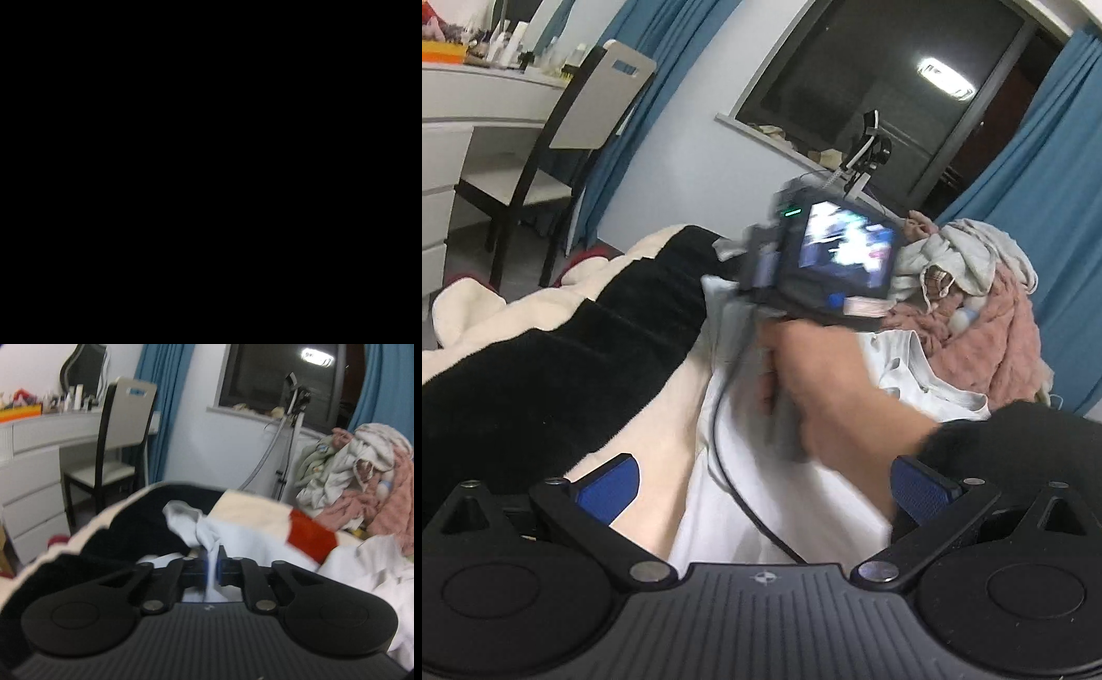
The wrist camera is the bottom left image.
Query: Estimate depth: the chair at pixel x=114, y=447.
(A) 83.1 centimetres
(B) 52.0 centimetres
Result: (A)
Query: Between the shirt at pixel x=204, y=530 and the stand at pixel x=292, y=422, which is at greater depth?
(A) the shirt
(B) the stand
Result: (B)
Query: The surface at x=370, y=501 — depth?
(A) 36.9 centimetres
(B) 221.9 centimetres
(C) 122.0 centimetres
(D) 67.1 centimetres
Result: (D)
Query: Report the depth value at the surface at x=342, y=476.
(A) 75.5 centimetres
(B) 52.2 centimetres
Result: (A)
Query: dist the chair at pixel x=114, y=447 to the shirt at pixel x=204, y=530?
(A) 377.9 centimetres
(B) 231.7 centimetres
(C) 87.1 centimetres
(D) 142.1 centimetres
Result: (C)
